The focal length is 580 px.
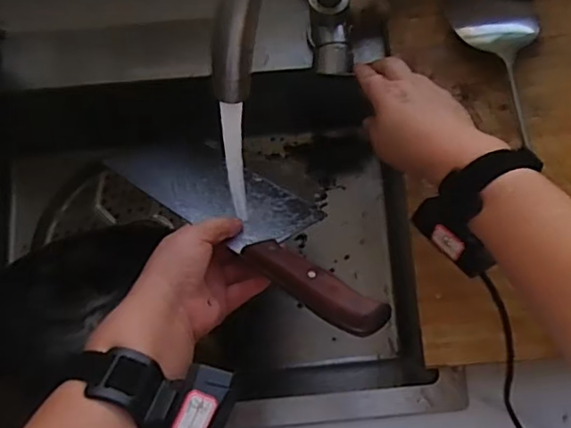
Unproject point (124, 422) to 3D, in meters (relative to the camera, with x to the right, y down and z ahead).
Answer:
(-0.093, 0.122, 0.360)

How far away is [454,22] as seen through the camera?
23.23 inches

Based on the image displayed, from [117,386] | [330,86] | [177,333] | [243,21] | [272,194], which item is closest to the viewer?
[243,21]

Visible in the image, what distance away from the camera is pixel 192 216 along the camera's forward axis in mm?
519

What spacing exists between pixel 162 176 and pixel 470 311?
1.062 feet

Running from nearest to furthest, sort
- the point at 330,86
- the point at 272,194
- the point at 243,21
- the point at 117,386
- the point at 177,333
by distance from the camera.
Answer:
the point at 243,21 → the point at 117,386 → the point at 177,333 → the point at 272,194 → the point at 330,86

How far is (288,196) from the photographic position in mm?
555

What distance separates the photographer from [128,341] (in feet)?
1.288

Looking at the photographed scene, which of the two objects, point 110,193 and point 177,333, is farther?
point 110,193

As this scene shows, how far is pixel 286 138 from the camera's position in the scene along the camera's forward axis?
0.785 metres

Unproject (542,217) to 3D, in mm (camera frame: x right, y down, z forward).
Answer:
(165, 2, 357)

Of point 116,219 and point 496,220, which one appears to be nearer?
point 496,220

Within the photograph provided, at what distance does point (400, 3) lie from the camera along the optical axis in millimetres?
600

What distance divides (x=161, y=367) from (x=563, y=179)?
1.352 feet

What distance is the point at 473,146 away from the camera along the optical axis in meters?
0.406

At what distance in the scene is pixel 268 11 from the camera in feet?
1.990

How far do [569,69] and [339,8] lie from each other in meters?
0.248

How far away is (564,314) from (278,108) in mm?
514

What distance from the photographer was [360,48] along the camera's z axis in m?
0.628

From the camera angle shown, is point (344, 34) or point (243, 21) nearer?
point (243, 21)

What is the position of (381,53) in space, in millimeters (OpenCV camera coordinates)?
(106, -177, 621)

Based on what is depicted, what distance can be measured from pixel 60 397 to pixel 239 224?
0.190m

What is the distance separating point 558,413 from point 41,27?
2.260 feet
